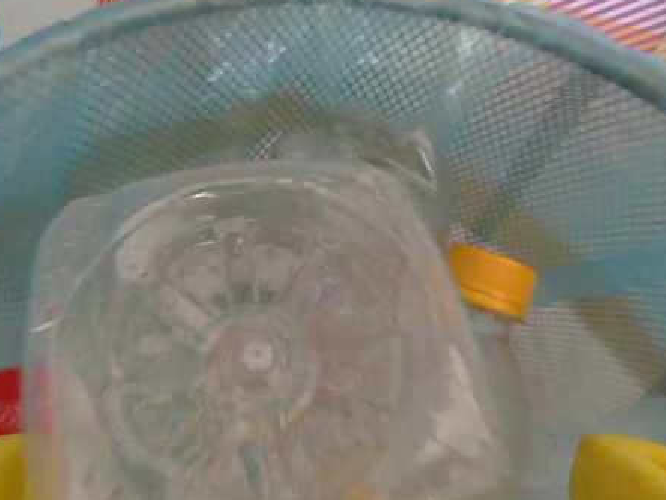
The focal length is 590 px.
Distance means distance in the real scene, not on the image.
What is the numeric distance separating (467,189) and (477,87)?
0.049 meters

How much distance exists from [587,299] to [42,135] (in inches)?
7.93

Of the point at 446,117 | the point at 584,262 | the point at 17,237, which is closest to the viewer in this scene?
the point at 17,237

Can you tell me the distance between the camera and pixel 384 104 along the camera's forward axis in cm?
20.6

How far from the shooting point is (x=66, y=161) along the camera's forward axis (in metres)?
0.163

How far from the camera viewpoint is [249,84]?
19.7cm

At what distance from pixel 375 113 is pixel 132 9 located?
0.088m

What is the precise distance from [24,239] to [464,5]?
0.150 m

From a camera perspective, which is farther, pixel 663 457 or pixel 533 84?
pixel 533 84

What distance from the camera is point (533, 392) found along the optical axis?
266 mm

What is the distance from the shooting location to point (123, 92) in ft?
0.543

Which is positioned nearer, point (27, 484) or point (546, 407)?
point (27, 484)

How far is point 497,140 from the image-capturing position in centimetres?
21.4

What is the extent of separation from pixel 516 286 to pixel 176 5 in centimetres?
13.3

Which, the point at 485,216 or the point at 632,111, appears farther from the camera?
the point at 485,216

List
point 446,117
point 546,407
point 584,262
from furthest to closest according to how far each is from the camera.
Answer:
point 546,407 > point 584,262 > point 446,117

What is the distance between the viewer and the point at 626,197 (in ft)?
0.665

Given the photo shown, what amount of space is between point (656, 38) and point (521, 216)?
277 mm

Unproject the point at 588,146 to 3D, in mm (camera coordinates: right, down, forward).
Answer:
(86, -35, 201)

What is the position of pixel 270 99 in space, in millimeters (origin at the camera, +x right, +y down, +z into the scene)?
(-22, -52, 204)

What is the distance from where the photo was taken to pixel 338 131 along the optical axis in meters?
0.210

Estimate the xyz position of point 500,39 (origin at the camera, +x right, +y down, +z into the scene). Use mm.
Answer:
(53, -67, 189)

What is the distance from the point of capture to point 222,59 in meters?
0.185
